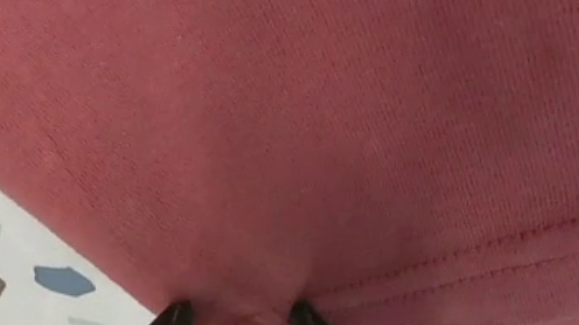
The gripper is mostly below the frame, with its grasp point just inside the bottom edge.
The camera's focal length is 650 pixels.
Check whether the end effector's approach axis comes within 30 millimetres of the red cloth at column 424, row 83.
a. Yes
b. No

b

